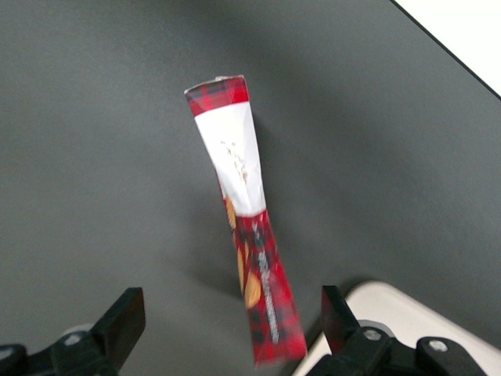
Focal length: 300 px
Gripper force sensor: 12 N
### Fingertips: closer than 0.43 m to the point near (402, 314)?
yes

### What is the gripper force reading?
The gripper force sensor reads 12 N.

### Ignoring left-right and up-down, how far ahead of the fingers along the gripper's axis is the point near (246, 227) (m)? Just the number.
0.053

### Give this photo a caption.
A plaid stick-shaped packet between a robot gripper's black fingers on a grey background.

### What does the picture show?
A slim red plaid and white packet sits against a plain grey surface, with black gripper fingers at the bottom and a pale object at the lower right.

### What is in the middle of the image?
It is a long, narrow packet with a red and black plaid pattern and a white section.

